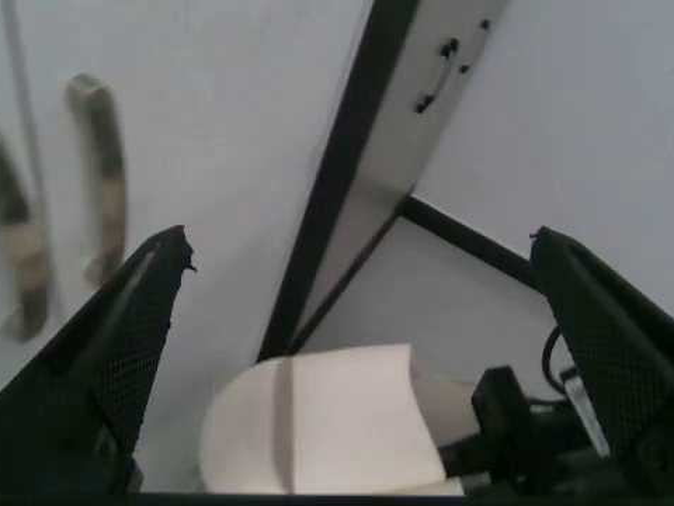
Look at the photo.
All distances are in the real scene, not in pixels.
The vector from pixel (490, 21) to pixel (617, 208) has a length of 51.9 centimetres.
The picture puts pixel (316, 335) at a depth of 101.2 centimetres.
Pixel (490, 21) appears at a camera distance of 87.8 centimetres.
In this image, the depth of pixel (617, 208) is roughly 106.0 centimetres.
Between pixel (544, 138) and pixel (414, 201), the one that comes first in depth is pixel (544, 138).
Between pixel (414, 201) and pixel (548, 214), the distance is 33.0 centimetres.
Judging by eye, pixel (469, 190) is 117.3 centimetres from the camera.
